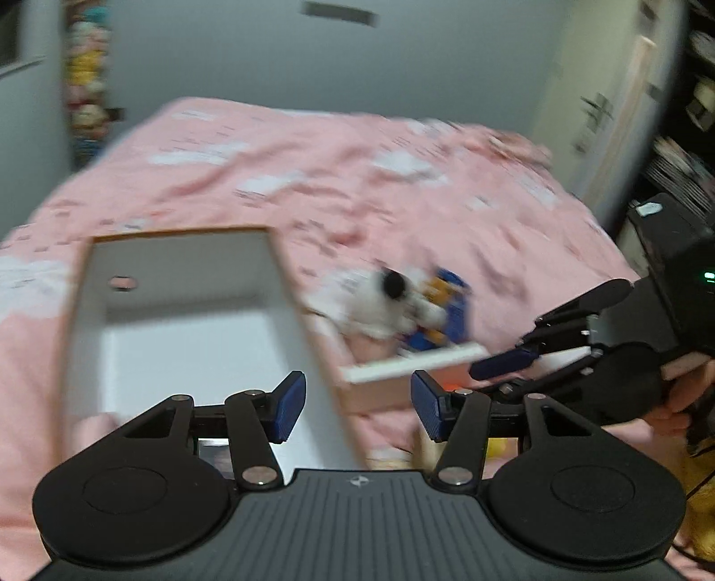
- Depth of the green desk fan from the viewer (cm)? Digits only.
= not in view
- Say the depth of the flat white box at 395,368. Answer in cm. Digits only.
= 33.2
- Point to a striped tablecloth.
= not in the image
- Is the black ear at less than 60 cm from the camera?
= yes
